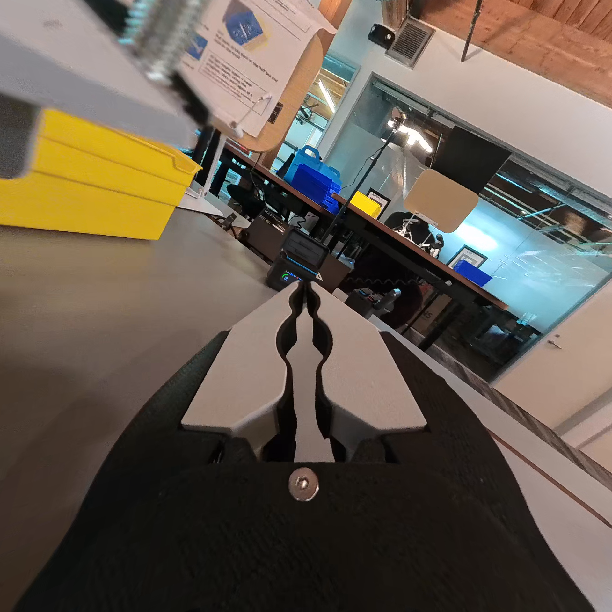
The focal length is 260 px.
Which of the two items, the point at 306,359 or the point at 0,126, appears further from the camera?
the point at 306,359

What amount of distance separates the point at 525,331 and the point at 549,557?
14.145 feet

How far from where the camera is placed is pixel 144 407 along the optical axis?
6.9 cm

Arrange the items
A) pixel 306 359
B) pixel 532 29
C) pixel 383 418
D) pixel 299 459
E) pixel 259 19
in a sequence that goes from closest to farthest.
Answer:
1. pixel 383 418
2. pixel 299 459
3. pixel 306 359
4. pixel 259 19
5. pixel 532 29

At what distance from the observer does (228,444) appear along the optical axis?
0.060 m

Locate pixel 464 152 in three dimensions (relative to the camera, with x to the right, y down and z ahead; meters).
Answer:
(0.782, -0.757, 1.269)

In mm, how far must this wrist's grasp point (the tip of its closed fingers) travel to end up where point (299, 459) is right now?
122

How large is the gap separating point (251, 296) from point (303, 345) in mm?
95

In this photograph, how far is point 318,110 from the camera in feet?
12.659

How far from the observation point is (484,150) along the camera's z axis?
1214 millimetres

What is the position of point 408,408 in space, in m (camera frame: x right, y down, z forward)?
(0.027, 0.027, 0.069)

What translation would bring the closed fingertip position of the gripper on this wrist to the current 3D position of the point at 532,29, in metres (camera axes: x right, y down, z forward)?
(2.342, -2.853, 2.505)

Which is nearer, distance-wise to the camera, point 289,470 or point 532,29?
point 289,470

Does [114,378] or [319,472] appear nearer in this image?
[319,472]

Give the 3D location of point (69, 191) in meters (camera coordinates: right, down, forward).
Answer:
(-0.194, -0.094, 0.211)

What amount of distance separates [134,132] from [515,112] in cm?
427.3

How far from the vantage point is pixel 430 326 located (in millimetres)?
3787

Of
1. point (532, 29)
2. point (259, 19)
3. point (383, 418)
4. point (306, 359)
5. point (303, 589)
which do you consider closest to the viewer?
point (303, 589)

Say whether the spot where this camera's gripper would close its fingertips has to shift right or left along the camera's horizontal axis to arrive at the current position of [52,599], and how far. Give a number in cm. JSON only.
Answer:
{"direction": "left", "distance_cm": 3.9}

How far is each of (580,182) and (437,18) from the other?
2444 millimetres

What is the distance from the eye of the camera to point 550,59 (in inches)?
104.73

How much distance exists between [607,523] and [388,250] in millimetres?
1375

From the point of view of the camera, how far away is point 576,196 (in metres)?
2.918

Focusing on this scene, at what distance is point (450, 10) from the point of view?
113.24 inches

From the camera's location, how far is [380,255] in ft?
5.506

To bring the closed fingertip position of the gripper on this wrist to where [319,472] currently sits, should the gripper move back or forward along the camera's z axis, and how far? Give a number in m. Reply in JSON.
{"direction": "back", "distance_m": 0.102}

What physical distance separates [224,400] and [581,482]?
68.9 cm
